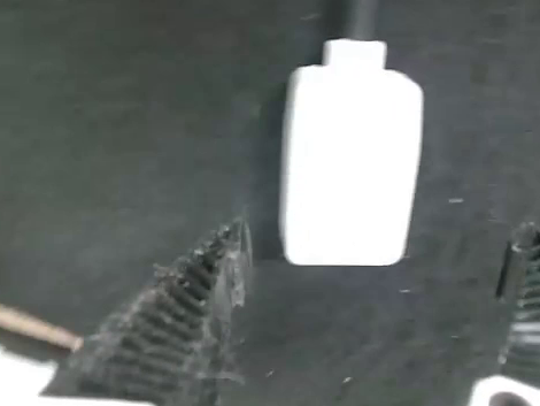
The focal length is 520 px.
The distance from the camera to the white plug near column 351, row 162 comes out to 12.6 centimeters.
Seen from the camera, the spot at pixel column 202, row 4 lies at a depth of 12.2 centimeters.
The spot at pixel column 217, row 267 lies at roughly 11.3 centimeters from the camera.
When the spot at pixel column 345, row 378 and the spot at pixel column 192, row 239 are compared by distance to the camera, the closer is the spot at pixel column 192, row 239.
Looking at the spot at pixel column 417, row 342 and the spot at pixel column 531, row 5, what sits nearer the lens is the spot at pixel column 531, row 5.
Relative to the camera, the spot at pixel column 213, row 343 sits at a depth of 10.2 centimeters.
